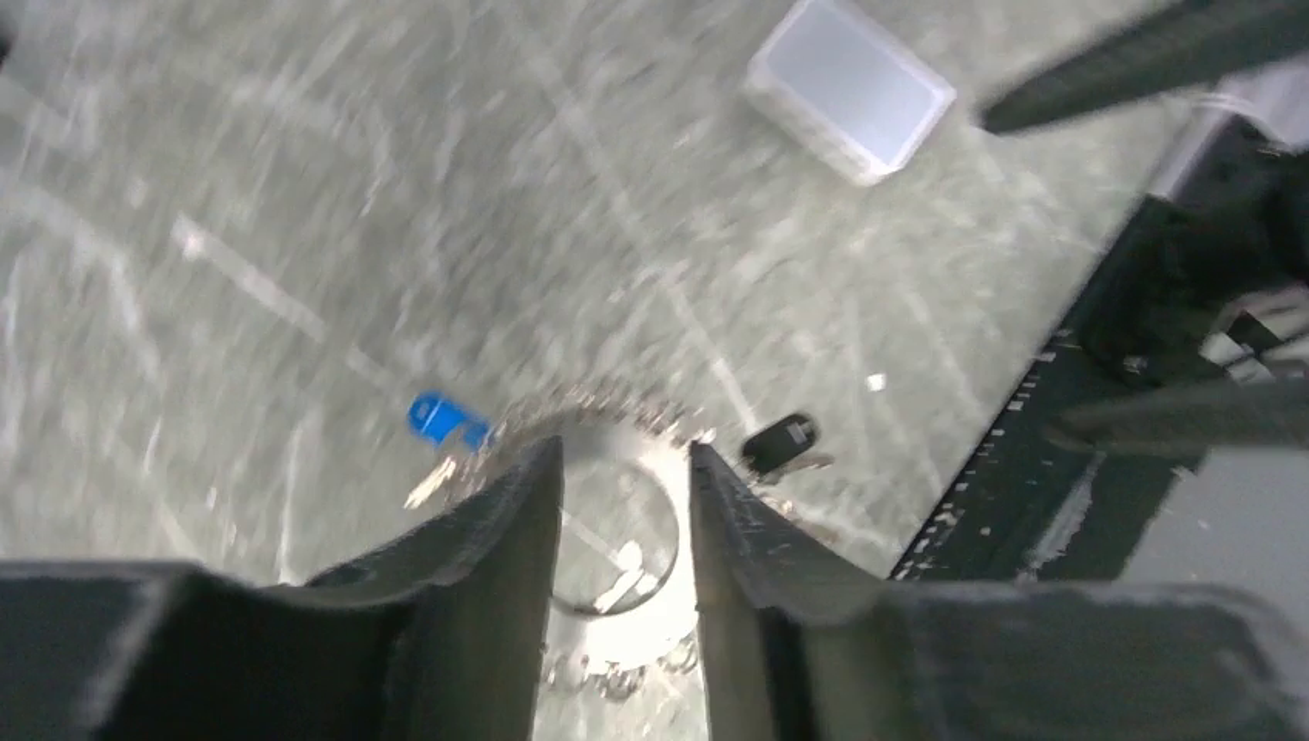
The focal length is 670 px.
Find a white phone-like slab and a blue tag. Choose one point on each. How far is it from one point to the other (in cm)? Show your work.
White phone-like slab: at (851, 85), depth ≈ 38.4 cm
Blue tag: at (439, 419), depth ≈ 35.9 cm
Difference in the image plane ≈ 29.9 cm
Depth difference = 38.4 - 35.9 = 2.5 cm
Total distance = sqrt(difference in the image plane^2 + depth difference^2) = sqrt(29.9^2 + 2.5^2) = 30.0 cm
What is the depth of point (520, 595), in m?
0.11
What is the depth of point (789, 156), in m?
0.40
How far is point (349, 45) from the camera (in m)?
0.37
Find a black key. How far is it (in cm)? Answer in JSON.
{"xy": [780, 440], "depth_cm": 38.1}
